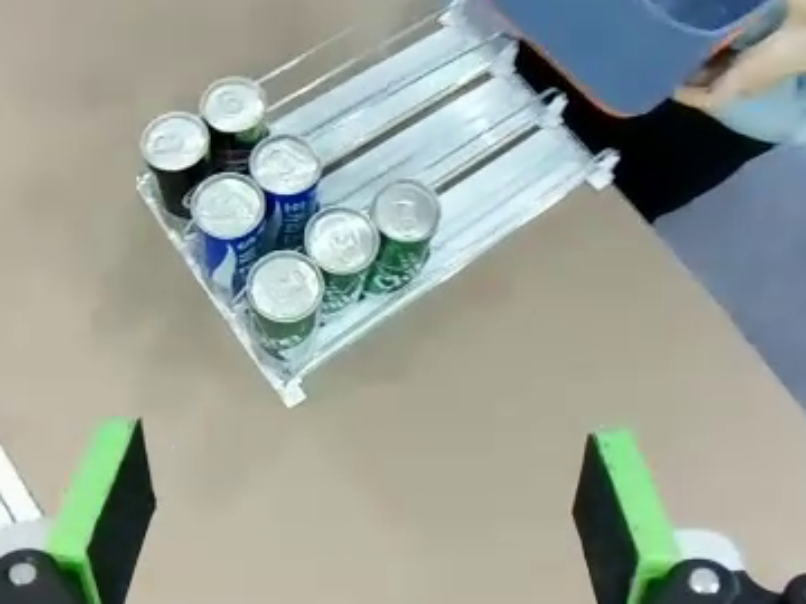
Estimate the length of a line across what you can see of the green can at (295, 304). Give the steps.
Real span: about 4.8 cm
Edge pixels: (249, 304), (321, 304)
Span in pixels = 321 - 249 = 72 px
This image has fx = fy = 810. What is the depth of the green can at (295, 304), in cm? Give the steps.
Depth = focal length * real span / span in pixels = 810 * 4.8 / 72 = 54.0 cm
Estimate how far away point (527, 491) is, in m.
0.631
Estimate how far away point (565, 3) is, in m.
0.520
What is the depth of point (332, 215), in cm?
57.2
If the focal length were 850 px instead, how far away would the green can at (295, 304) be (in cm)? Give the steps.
Depth = focal length * real span / span in pixels = 850 * 4.8 / 72 = 56.7 cm
